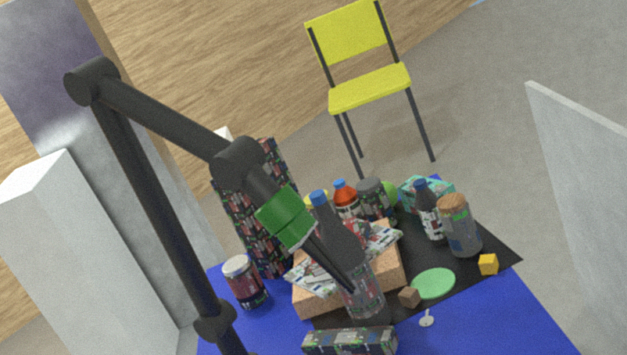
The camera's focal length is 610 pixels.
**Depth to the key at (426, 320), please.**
About 1.14 m

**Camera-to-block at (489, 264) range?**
About 1.17 m

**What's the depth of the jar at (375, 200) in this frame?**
About 1.43 m

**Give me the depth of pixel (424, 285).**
About 1.22 m

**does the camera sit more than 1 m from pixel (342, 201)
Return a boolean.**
True

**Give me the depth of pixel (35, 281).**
About 2.07 m

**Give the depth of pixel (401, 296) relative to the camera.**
About 1.18 m

